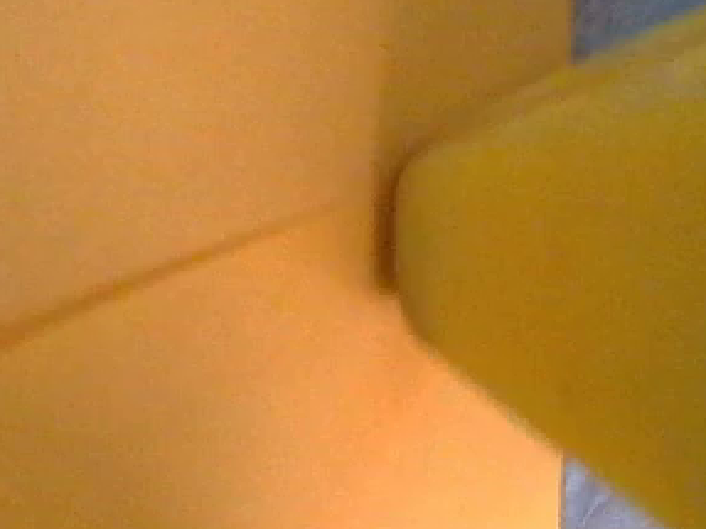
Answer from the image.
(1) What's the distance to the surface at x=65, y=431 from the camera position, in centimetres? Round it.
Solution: About 7 cm from the camera.
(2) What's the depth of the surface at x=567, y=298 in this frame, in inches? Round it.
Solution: Around 3 in.
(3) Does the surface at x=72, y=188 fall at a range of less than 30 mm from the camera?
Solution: No.
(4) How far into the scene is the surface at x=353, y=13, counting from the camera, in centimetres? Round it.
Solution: I'd estimate 8 cm.
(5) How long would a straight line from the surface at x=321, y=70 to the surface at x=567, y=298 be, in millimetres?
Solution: Close to 25 mm.
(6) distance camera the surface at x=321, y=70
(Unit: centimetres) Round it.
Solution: Around 8 cm.
